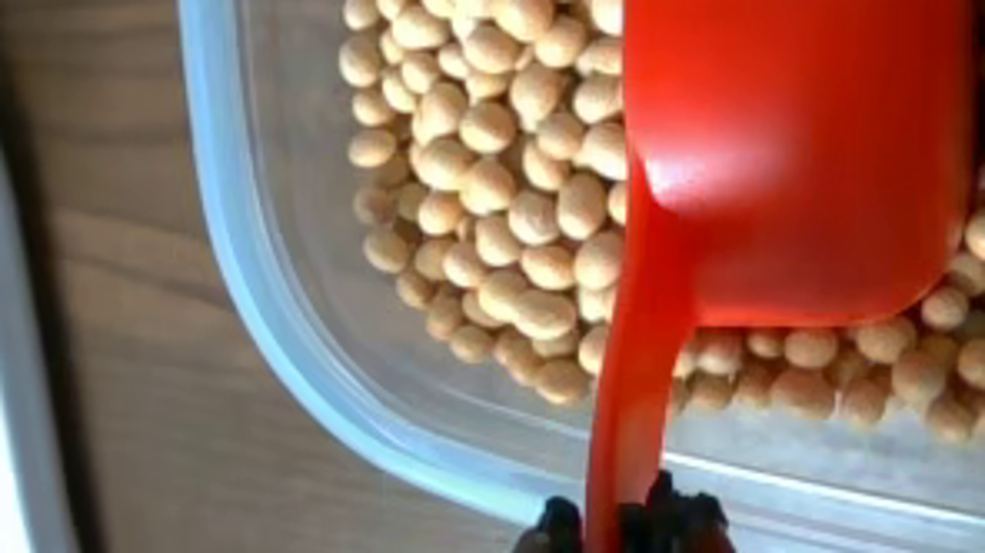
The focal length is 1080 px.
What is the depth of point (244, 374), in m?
0.253
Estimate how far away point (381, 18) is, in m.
0.142
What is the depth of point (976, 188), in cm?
11.7
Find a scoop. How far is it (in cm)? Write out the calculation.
Location: (803, 31)
Endpoints: (631, 180), (963, 206)
Size in pixels = sqrt((963 - 631)^2 + (206 - 180)^2) = 333 px
True size: about 3.4 cm
Distance from the camera = focal length * true size / size in pixels = 1080 * 3.4 / 333 = 11.0 cm
